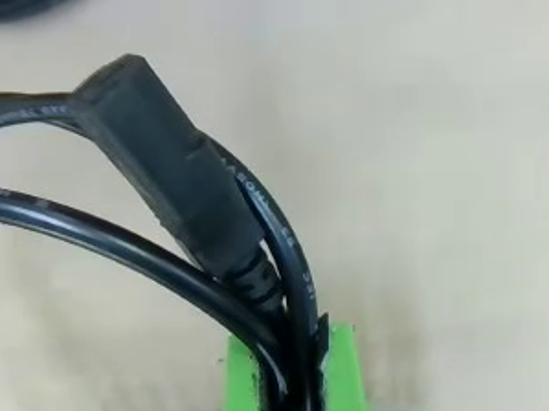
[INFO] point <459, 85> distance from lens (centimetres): 28.6
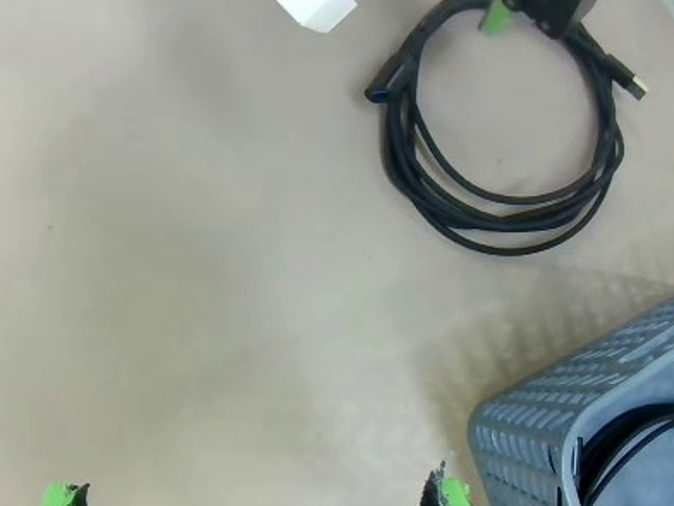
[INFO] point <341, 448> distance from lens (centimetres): 32.3
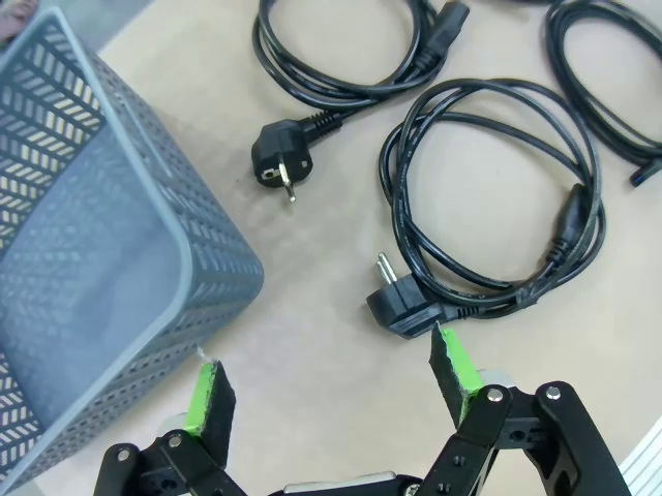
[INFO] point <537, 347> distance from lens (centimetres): 22.6
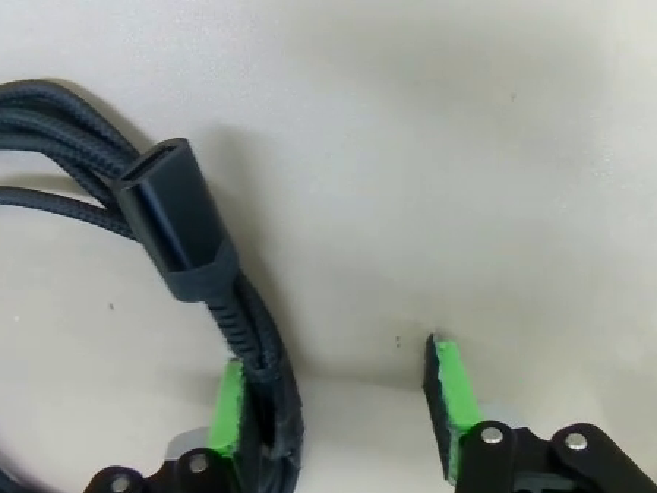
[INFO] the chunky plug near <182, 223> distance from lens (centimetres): 10.2
